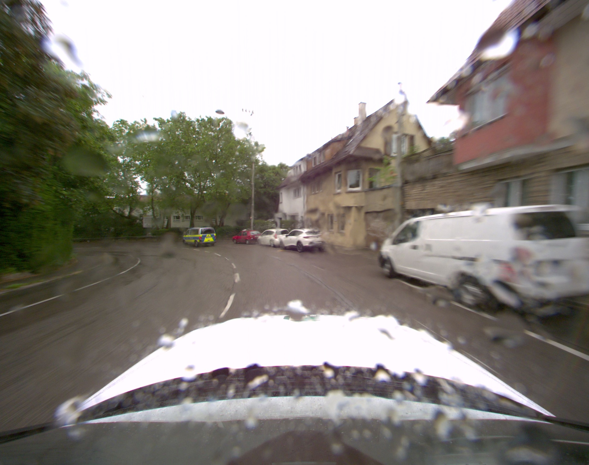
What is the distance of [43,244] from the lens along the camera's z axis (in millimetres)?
9706

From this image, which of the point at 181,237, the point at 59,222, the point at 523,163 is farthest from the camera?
the point at 181,237

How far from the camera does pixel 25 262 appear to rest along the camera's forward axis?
917 centimetres

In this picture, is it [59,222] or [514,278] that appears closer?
[514,278]

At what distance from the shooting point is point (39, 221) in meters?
9.30

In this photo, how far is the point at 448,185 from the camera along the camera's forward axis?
905cm

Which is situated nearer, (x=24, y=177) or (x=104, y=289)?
(x=104, y=289)

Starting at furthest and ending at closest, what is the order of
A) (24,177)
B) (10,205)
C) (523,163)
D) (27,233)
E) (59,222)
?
(59,222), (27,233), (24,177), (10,205), (523,163)

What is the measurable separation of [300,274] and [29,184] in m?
11.0

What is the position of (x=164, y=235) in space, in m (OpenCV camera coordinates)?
(-21.38, 0.73, 35.18)

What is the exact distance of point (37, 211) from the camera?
29.0 ft

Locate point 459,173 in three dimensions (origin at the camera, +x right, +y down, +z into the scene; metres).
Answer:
(6.27, -2.22, 8.58)

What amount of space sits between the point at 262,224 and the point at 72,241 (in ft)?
52.3

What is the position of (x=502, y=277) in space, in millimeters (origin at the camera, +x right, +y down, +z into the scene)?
(3257, 732, 3525)

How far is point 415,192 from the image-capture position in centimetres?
1051

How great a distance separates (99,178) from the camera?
1287 centimetres

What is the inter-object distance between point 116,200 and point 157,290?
35.1 m

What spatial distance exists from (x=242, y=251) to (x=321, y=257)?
7490 mm

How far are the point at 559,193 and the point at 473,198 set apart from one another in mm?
2205

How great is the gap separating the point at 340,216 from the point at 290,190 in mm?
11476

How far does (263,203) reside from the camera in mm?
37270

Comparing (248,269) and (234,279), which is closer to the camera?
(234,279)

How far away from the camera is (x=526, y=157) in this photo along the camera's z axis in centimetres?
624
